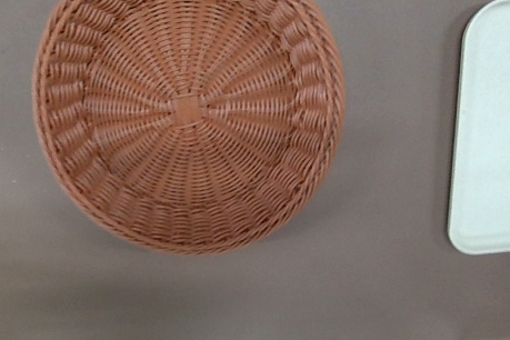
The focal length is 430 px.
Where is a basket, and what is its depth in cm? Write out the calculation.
Position in the image: (189, 80)
Edge pixels: (35, 98), (343, 98)
Span in the image = 343 - 35 = 308 px
True span ≈ 28.7 cm
Depth = focal length * true span / span in the image = 430 * 28.7 / 308 = 40.1 cm
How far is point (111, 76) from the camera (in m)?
0.437
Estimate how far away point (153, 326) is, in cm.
55.6
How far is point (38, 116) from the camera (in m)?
0.412
